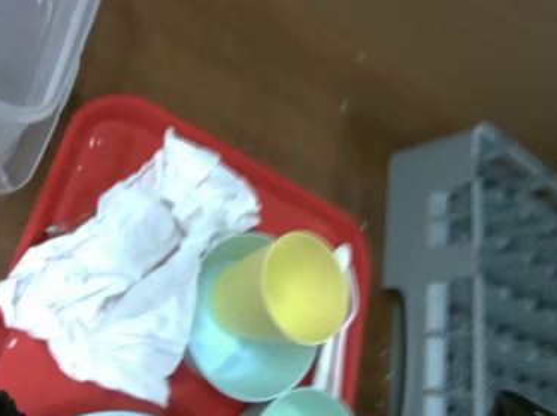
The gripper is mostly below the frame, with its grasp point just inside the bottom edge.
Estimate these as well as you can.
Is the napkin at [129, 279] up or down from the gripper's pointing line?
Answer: down
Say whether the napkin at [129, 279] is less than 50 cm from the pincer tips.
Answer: yes
